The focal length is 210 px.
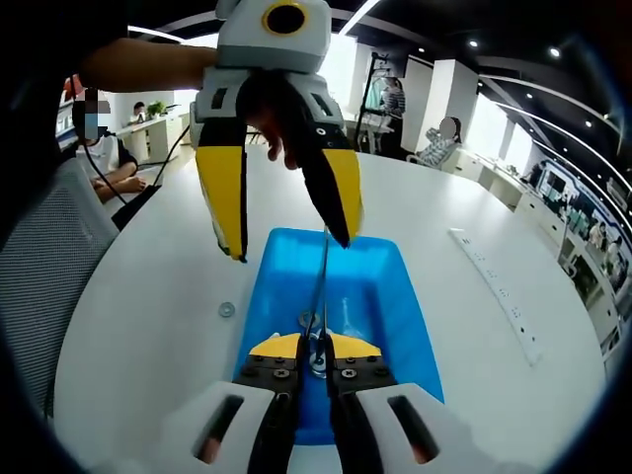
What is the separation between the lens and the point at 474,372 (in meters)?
0.134

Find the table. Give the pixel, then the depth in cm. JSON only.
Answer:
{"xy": [149, 297], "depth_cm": 15.8}

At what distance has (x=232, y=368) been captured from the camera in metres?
0.131

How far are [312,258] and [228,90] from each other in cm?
16.0

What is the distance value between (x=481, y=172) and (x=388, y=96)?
1751 millimetres

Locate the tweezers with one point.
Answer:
(323, 281)

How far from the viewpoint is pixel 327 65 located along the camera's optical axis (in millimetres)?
2703

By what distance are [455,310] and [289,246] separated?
0.676ft

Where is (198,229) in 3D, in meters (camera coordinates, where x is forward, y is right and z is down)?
(0.252, -0.162, -0.016)

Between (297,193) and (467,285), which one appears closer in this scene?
(467,285)

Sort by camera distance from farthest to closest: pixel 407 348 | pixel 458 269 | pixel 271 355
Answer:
pixel 458 269
pixel 407 348
pixel 271 355

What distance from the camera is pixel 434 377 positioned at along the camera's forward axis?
98 millimetres

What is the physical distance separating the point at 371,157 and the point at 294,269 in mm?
584

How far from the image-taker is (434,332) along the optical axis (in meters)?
0.176

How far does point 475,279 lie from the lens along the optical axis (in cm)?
24.4

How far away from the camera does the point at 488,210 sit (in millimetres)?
497

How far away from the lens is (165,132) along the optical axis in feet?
7.022

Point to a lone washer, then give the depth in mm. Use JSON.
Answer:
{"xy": [228, 309], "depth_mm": 172}

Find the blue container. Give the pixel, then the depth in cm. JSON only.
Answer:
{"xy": [395, 307], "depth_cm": 16.5}

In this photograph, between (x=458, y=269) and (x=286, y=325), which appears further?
(x=458, y=269)

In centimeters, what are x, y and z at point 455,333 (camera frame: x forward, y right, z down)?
(17.4, 15.0, 10.0)
